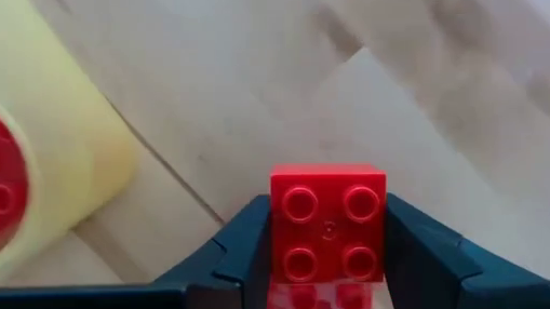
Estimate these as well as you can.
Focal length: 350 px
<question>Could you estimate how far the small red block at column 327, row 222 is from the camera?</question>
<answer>3.8in</answer>
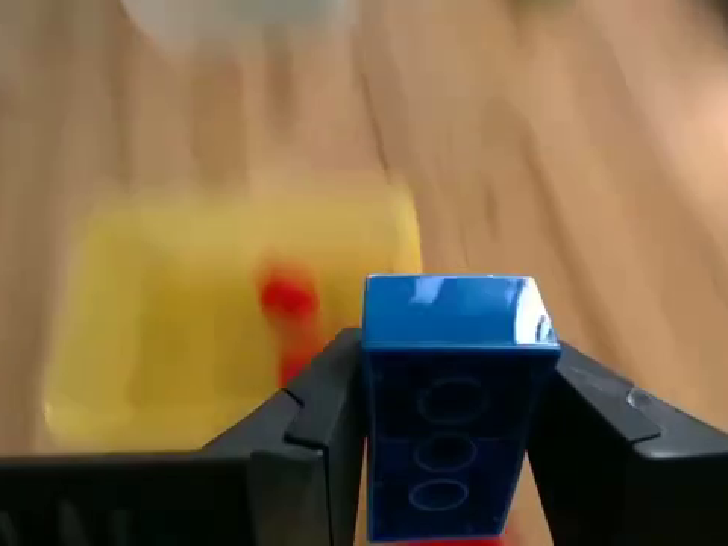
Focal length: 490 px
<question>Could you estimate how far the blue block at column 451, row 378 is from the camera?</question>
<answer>3.1in</answer>
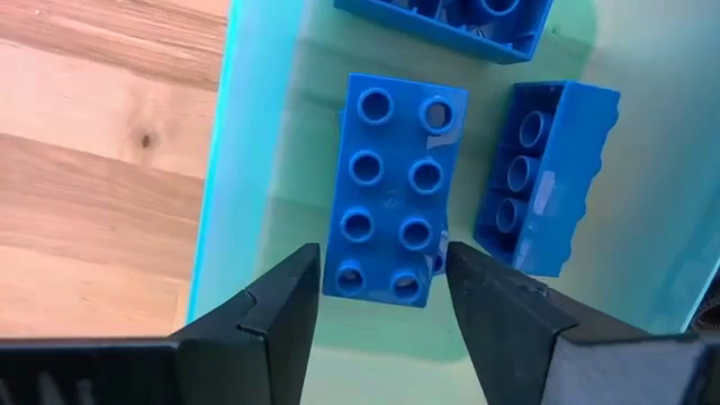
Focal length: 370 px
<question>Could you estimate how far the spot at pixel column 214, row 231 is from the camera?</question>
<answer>5.6in</answer>
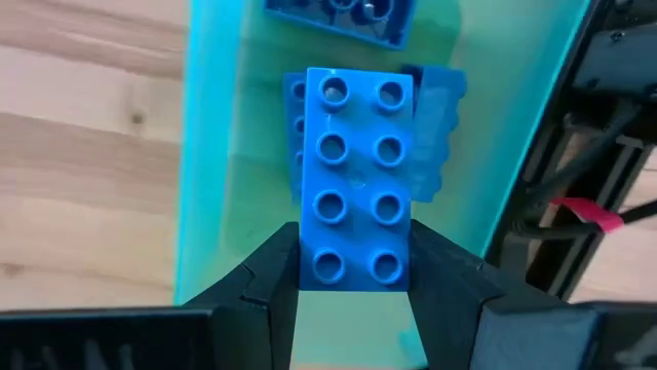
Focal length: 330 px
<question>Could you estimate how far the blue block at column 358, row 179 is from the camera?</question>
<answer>3.8in</answer>
